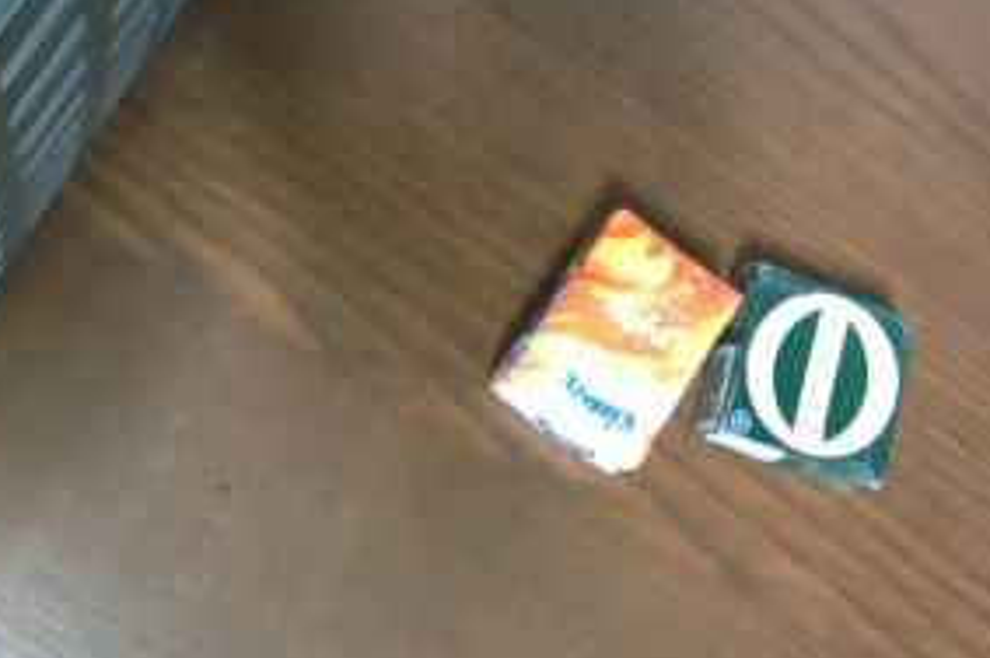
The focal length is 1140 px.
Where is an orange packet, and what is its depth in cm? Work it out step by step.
Pixel: (603, 362)
Edges: (554, 434), (684, 256)
Span in pixels = √((684 - 554)² + (434 - 256)²) = 220 px
Physical span ≈ 7.4 cm
Depth = focal length × physical span / span in pixels = 1140 × 7.4 / 220 = 38.3 cm
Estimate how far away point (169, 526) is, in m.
0.37
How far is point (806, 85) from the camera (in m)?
0.43
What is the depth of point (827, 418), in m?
0.39
